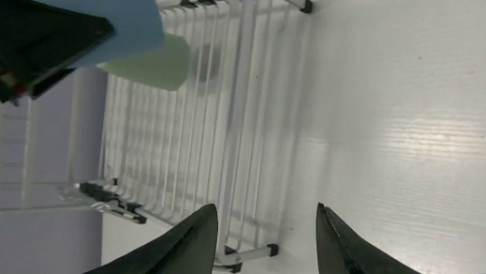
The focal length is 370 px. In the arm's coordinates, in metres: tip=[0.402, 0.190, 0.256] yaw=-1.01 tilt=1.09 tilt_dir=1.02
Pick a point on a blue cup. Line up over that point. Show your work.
Blue cup: pixel (116, 21)
Going straight down, the gripper lands at: (448, 198)
Error right in the image ≈ -0.211 m
Error up in the image ≈ 0.155 m
Image right, in the arm's axes = (cos(yaw), sin(yaw)) = (cos(-1.01), sin(-1.01)) = (0.532, -0.847)
Image up, in the arm's axes = (-sin(yaw), cos(yaw)) = (0.847, 0.532)
Move = error right × image right + error up × image up = -0.211 × (0.532, -0.847) + 0.155 × (0.847, 0.532) = (0.019, 0.261) m
Goal = tip + move = (0.402, 0.190) + (0.019, 0.261) = (0.421, 0.451) m
Distance to move = √(0.019² + 0.261²) = 0.262 m
Lined up before the move (within 0.02 m)? 0.262 ≥ 0.02, so no
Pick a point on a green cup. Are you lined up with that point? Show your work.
Green cup: pixel (154, 68)
Going straight down, the gripper lands at: (448, 198)
Error right in the image ≈ -0.325 m
Error up in the image ≈ 0.163 m
Image right, in the arm's axes = (cos(yaw), sin(yaw)) = (cos(-1.01), sin(-1.01)) = (0.532, -0.847)
Image up, in the arm's axes = (-sin(yaw), cos(yaw)) = (0.847, 0.532)
Move = error right × image right + error up × image up = -0.325 × (0.532, -0.847) + 0.163 × (0.847, 0.532) = (-0.035, 0.362) m
Goal = tip + move = (0.402, 0.190) + (-0.035, 0.362) = (0.367, 0.552) m
Distance to move = √((-0.035)² + 0.362²) = 0.364 m
Lined up (within 0.02 m)? 0.364 ≥ 0.02, so no
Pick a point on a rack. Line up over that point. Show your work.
Rack: pixel (205, 133)
Going straight down, the gripper lands at: (448, 198)
Error right in the image ≈ -0.341 m
Error up in the image ≈ 0.089 m
Image right, in the arm's axes = (cos(yaw), sin(yaw)) = (cos(-1.01), sin(-1.01)) = (0.532, -0.847)
Image up, in the arm's axes = (-sin(yaw), cos(yaw)) = (0.847, 0.532)
Move = error right × image right + error up × image up = -0.341 × (0.532, -0.847) + 0.089 × (0.847, 0.532) = (-0.106, 0.336) m
Goal = tip + move = (0.402, 0.190) + (-0.106, 0.336) = (0.296, 0.526) m
Distance to move = √((-0.106)² + 0.336²) = 0.352 m
Lined up before the move (within 0.02 m)? 0.352 ≥ 0.02, so no
